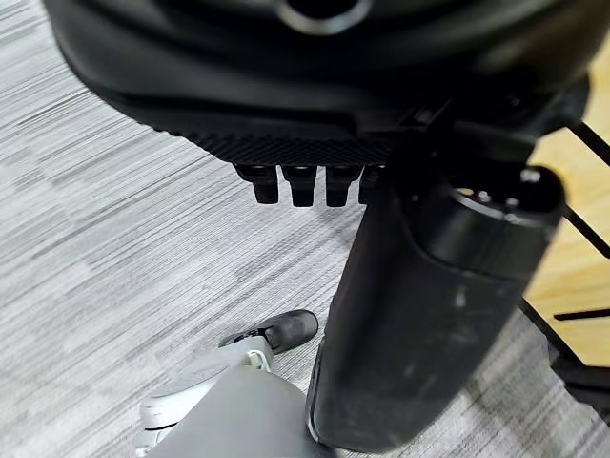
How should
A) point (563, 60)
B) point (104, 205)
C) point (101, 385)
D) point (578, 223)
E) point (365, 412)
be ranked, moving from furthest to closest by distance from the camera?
1. point (104, 205)
2. point (101, 385)
3. point (578, 223)
4. point (365, 412)
5. point (563, 60)

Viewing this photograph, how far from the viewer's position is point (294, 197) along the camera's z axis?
0.167 meters

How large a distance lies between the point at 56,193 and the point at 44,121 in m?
0.216

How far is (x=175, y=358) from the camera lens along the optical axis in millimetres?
549

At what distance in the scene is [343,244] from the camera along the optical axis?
63.8 cm

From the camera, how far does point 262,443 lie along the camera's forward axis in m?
0.127

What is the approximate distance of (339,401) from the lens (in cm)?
7.1

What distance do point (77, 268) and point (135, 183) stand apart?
0.213 meters

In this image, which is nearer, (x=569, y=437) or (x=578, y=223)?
(x=578, y=223)

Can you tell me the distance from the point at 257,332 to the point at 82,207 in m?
0.483

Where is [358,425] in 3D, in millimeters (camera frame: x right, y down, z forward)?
(10, 48, 74)

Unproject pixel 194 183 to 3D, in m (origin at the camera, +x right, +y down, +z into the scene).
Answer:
(-0.284, -0.124, 0.671)

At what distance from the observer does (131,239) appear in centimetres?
62.0

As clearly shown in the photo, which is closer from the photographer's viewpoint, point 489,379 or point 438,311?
point 438,311

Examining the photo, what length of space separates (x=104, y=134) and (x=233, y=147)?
0.840 m

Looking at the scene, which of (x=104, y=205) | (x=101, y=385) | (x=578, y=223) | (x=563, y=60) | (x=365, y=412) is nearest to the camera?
(x=563, y=60)

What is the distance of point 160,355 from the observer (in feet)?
1.802

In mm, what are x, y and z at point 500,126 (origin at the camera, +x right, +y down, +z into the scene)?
(29, -17, 45)

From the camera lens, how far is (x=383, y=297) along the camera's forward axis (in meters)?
0.051

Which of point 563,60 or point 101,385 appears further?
point 101,385

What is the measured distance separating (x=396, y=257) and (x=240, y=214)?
24.96 inches

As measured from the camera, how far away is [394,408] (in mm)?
66

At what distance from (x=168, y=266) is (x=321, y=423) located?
2.008ft
